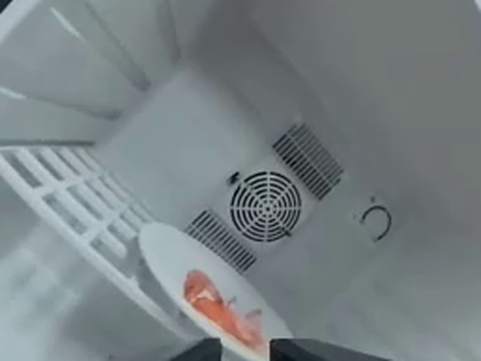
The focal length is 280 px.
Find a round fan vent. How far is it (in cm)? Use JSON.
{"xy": [266, 202], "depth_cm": 31.1}
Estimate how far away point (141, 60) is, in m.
0.19
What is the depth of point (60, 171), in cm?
16.6
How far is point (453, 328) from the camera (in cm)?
21.9
